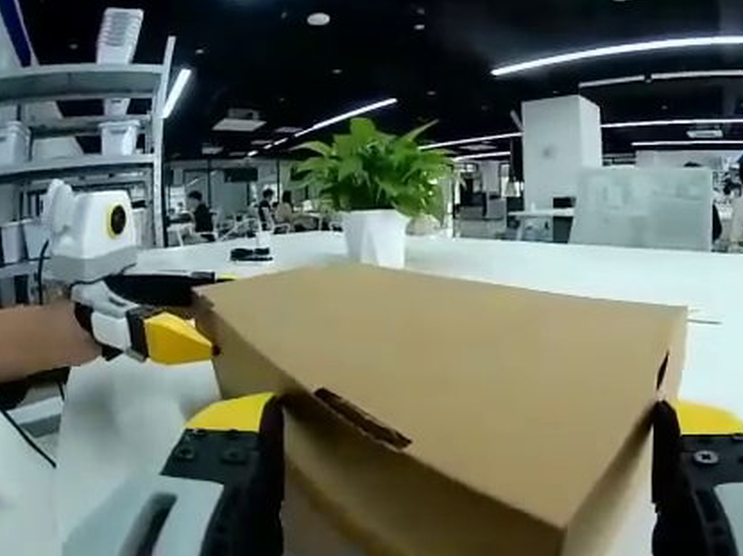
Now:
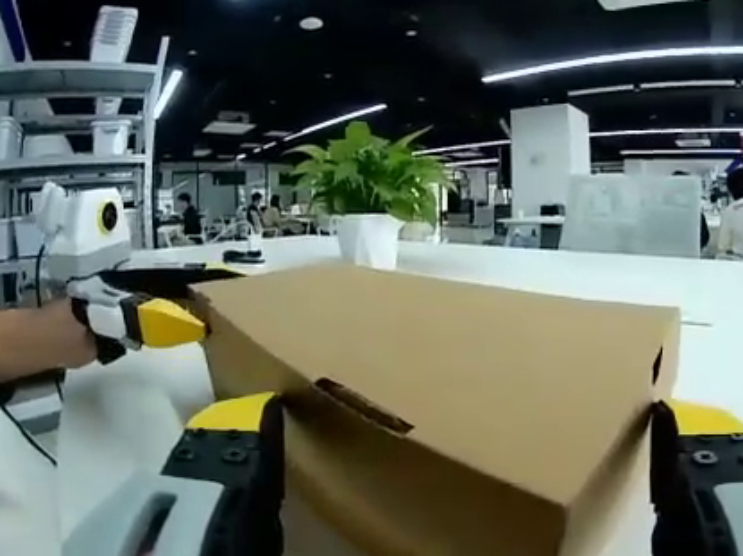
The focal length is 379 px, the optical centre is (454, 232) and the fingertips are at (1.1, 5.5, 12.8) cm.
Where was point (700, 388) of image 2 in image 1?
[704, 387]
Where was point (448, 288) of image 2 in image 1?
[454, 287]
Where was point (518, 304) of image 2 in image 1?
[524, 304]
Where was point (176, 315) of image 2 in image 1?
[182, 331]
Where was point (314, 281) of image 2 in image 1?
[319, 281]
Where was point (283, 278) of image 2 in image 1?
[289, 278]
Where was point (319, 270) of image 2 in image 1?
[325, 270]
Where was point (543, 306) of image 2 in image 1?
[549, 305]
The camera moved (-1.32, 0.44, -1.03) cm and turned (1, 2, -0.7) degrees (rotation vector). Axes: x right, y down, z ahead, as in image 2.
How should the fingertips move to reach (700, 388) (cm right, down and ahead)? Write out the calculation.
In image 1: (704, 387)
Lens distortion: too large to triangulate
Depth ≈ 24.0 cm
Right of the camera ≈ 20.1 cm
Down from the camera ≈ 12.7 cm
Offset = (right, down, depth) - fingertips = (20.1, 12.7, 24.0) - (1.1, 5.5, 12.8) = (19.0, 7.2, 11.2) cm
Between the fingers? no
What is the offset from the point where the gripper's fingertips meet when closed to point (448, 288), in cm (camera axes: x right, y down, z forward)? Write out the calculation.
In image 1: (454, 287)
Lens distortion: small
With the camera's turn undone = (454, 287) rotated by (-1, -2, 0.7) degrees = (440, 294)
Shift in x = 440 - 448 = -8 px, too small to triangulate
Depth ≈ 22.0 cm
Right of the camera = (x - centre x) · depth / focal length = (448 - 454) · 22.0 / 379 = -0.3 cm
Down from the camera = (y - centre y) · depth / focal length = (288 - 232) · 22.0 / 379 = 3.3 cm
Offset = (right, down, depth) - fingertips = (-0.3, 3.3, 22.0) - (1.1, 5.5, 12.8) = (-1.4, -2.2, 9.2) cm
Between the fingers? no
